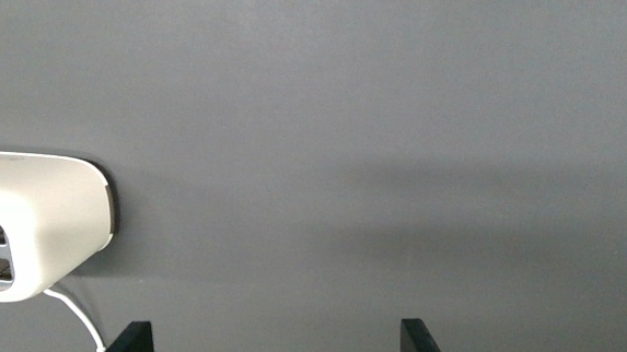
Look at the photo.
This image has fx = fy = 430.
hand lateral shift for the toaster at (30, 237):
left by 26.9 centimetres
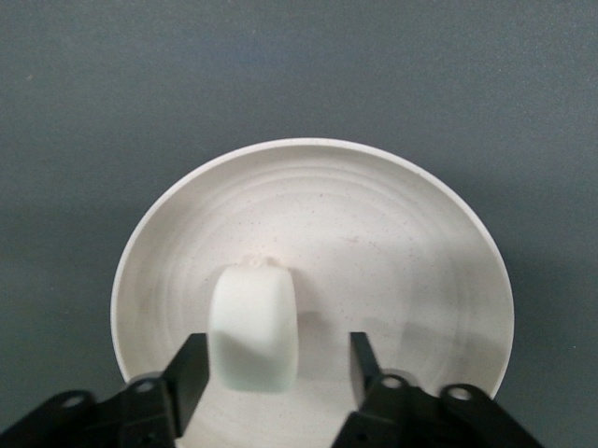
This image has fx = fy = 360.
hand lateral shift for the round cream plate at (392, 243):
right by 5.7 centimetres
